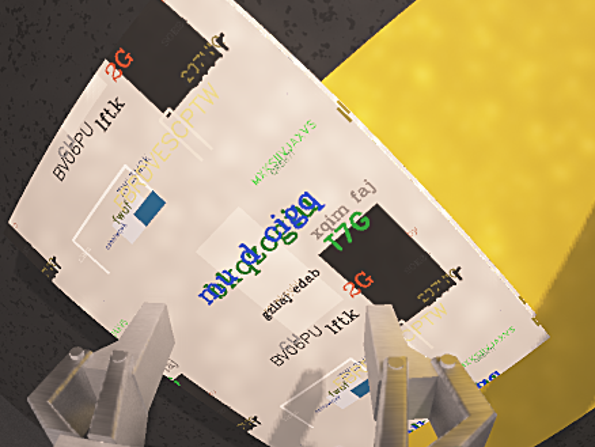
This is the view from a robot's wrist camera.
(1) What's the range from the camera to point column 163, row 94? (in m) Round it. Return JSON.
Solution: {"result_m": 0.16}
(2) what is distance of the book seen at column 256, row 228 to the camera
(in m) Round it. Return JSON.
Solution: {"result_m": 0.18}
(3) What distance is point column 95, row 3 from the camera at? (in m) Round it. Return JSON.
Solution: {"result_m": 0.16}
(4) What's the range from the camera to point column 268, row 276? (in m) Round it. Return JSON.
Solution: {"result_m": 0.18}
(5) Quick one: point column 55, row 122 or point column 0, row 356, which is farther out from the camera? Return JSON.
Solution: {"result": "point column 0, row 356"}
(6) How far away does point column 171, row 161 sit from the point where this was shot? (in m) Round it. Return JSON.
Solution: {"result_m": 0.17}
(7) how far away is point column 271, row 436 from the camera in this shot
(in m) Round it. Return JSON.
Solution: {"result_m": 0.23}
